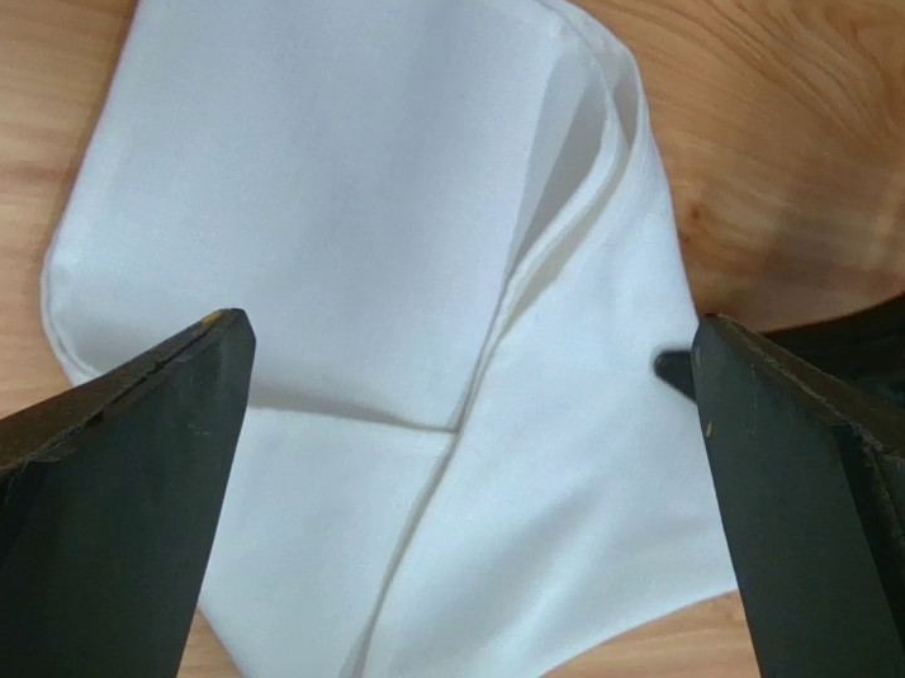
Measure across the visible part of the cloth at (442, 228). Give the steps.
True span ≈ 22.0 cm
Opposite edges: (43, 317), (664, 179)
Span in the image = √((664 − 43)² + (317 − 179)²) = 636 px
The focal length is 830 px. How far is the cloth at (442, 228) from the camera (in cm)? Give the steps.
Distance from the camera = focal length × true span / span in the image = 830 × 22.0 / 636 = 28.7 cm
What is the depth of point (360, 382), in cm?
30.0
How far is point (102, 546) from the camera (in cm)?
9.1
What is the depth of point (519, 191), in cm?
30.4
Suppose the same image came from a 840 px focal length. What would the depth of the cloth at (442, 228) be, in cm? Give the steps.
Distance from the camera = focal length × true span / span in the image = 840 × 22.0 / 636 = 29.1 cm
